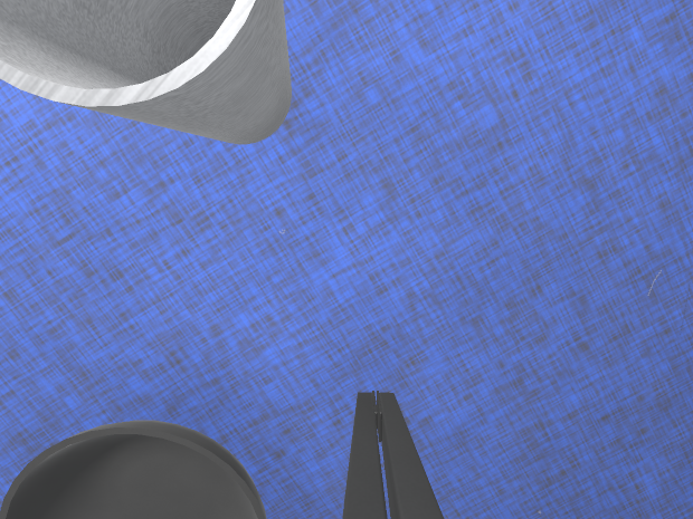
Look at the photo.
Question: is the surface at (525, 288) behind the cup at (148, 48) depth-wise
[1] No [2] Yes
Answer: [2] Yes

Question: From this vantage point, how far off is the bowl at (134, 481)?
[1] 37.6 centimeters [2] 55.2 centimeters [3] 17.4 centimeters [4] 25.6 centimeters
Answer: [3] 17.4 centimeters

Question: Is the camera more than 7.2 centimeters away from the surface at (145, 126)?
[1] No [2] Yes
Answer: [2] Yes

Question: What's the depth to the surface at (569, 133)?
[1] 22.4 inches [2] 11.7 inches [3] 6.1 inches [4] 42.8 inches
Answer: [3] 6.1 inches

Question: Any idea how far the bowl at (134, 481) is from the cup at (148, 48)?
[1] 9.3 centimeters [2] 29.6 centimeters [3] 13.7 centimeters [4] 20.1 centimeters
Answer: [4] 20.1 centimeters

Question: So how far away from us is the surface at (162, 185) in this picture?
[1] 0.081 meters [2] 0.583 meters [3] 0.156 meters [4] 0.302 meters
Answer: [3] 0.156 meters

